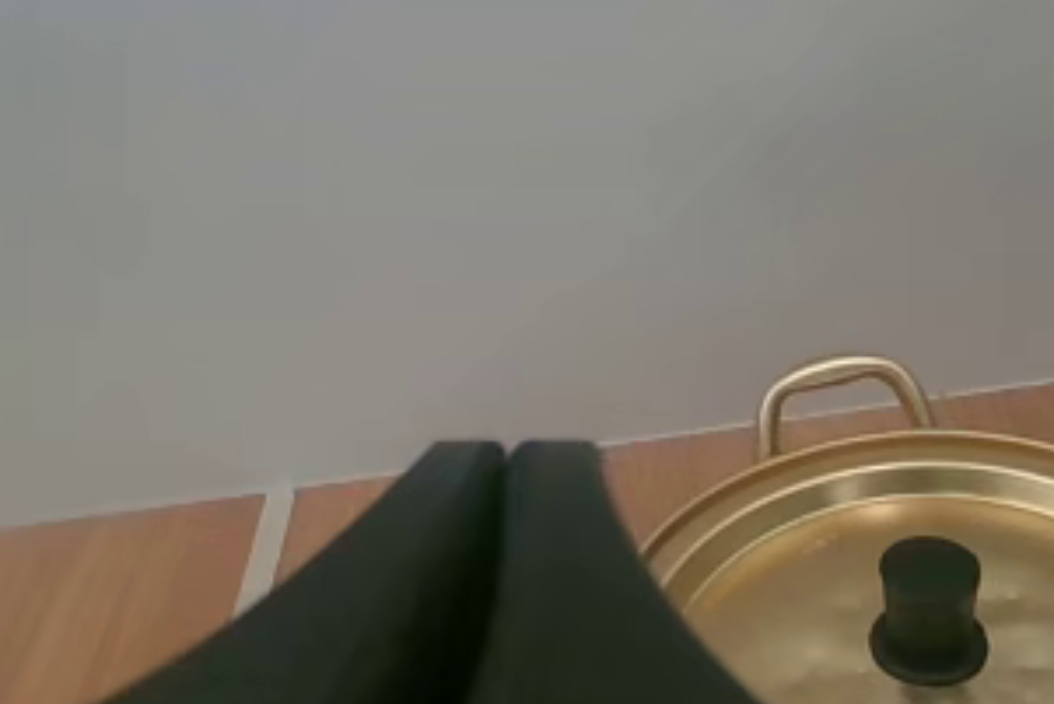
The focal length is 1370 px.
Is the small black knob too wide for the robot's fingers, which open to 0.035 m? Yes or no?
no
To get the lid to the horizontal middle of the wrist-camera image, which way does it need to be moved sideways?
left
